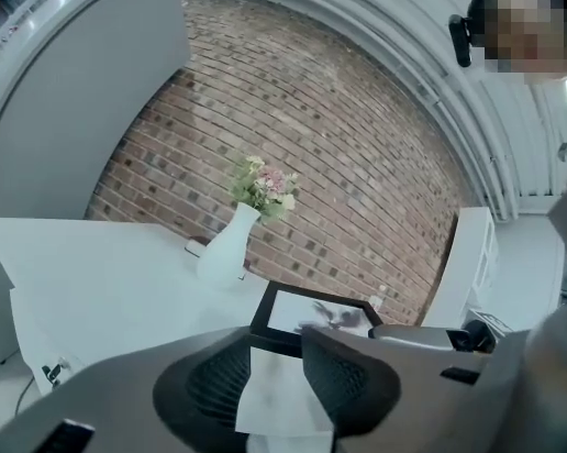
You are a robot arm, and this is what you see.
**Question:** what depth is point column 429, row 232 at
(in centimeters) A rough figure will do.
**Answer:** It's 99 cm away.

**Question:** Need depth of point column 429, row 247 from the camera. (in centimeters) A rough figure will do.
**Answer:** Approximately 100 cm.

**Question:** What's the length of the vector from point column 241, row 206 to point column 407, row 240? (in centimeters) A rough figure will do.
**Answer:** roughly 106 cm

**Question:** Point column 393, row 196 to point column 429, row 232, how far? (in centimeters) A rough figure will do.
**Answer:** The distance is about 47 cm.

**Question:** At what distance from the camera does point column 407, row 240 appear? (in centimeters) A rough figure will do.
**Answer:** It's 93 cm away.

**Question:** Point column 391, row 244 — depth? (in centimeters) A rough figure will do.
**Answer:** Looks like 89 cm.

